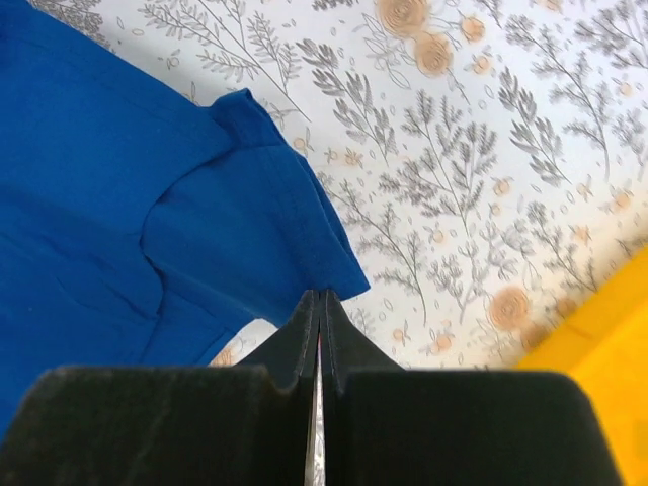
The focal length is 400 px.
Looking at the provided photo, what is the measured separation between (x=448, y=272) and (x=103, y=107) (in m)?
0.279

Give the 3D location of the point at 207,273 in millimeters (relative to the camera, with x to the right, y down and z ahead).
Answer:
(-74, 17, 252)

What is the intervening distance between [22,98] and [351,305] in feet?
0.862

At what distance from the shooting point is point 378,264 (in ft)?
1.072

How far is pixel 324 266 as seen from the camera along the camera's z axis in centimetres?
18.0

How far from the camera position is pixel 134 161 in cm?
24.4

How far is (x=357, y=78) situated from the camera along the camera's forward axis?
0.988ft

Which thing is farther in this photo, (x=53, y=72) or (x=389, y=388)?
(x=53, y=72)

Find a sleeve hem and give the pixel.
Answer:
(294,217)

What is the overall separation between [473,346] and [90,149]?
33.1 centimetres

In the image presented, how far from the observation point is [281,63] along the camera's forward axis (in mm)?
292

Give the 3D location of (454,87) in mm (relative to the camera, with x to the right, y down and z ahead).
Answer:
(102, -126, 312)

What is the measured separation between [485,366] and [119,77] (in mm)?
360

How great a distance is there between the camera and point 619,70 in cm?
32.9

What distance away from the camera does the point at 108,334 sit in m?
0.280

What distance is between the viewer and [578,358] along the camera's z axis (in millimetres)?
302

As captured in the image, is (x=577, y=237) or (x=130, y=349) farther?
(x=577, y=237)

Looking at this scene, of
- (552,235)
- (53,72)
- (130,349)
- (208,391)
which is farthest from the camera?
(552,235)
